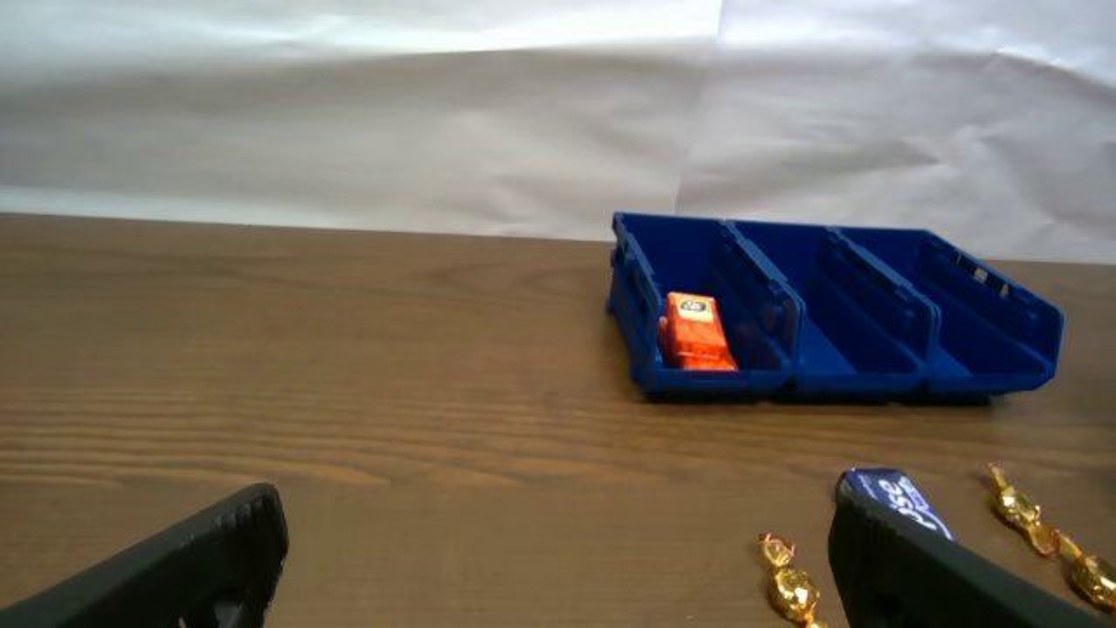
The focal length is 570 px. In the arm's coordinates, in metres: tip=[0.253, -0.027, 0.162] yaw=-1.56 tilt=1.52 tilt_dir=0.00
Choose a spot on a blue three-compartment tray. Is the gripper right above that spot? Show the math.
Blue three-compartment tray: pixel (869, 313)
Spot straight below the gripper: below the image
Error right in the image ≈ 0.246 m
Error up in the image ≈ 0.331 m
Image right, in the arm's axes = (cos(yaw), sin(yaw)) = (cos(-1.56), sin(-1.56)) = (0.011, -1.000)
Image up, in the arm's axes = (-sin(yaw), cos(yaw)) = (1.000, 0.011)
Move = error right × image right + error up × image up = 0.246 × (0.011, -1.000) + 0.331 × (1.000, 0.011) = (0.334, -0.242) m
Target = tip + move = (0.253, -0.027) + (0.334, -0.242) = (0.587, -0.269) m
Length of the move = √(0.334² + (-0.242)²) = 0.412 m
Lined up (within 0.02 m)? 0.412 ≥ 0.02, so no
